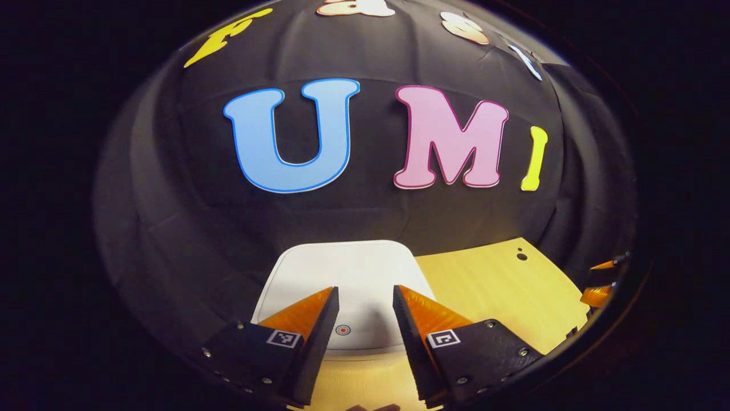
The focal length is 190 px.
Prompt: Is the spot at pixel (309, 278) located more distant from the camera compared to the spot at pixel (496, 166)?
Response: nope

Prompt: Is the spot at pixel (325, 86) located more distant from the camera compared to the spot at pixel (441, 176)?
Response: nope

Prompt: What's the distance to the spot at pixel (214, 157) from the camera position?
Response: 35.1 centimetres

